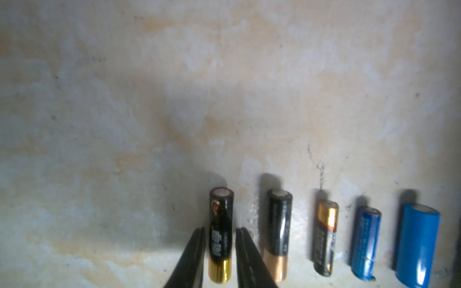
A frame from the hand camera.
In this wrist-cam shot, should you move up or down to point straight at the black-gold battery at pixel (221, 207)? Answer in JSON.
Answer:
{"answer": "up"}
Checking: how far is the black-gold battery at pixel (221, 207) from my camera right now in cm? Answer in JSON.
Answer:
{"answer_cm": 8.6}
lateral offset of the black-gold battery at pixel (221, 207) from the gripper fingers in cm? Answer in JSON. Positive means right.
Answer:
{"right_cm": -0.2}
